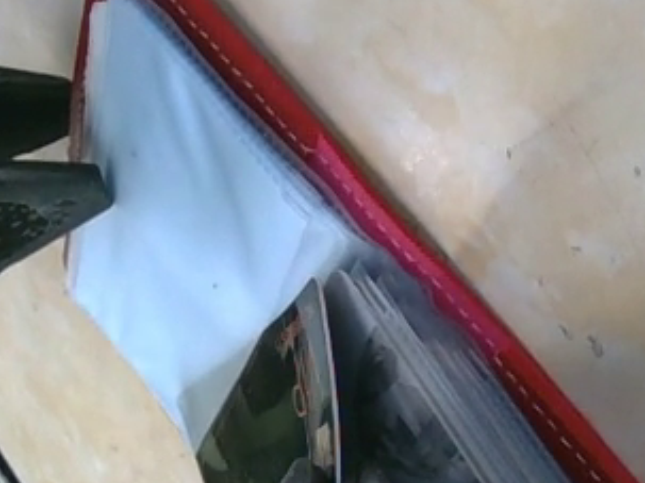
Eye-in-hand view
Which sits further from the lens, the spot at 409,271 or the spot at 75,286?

The spot at 75,286.

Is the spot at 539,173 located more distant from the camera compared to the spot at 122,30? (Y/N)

N.

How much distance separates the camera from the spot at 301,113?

0.149 m.

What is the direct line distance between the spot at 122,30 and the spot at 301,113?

0.042 m.

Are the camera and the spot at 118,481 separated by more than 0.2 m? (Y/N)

Y.

